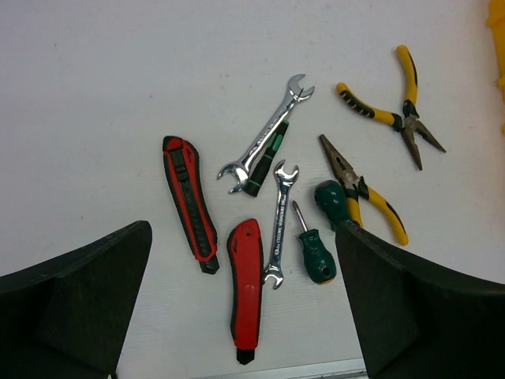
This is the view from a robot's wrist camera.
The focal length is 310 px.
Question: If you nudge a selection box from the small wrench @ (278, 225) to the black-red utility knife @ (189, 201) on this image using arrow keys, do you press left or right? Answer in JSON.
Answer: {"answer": "left"}

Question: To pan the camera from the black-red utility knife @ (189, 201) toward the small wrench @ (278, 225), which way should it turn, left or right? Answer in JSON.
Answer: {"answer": "right"}

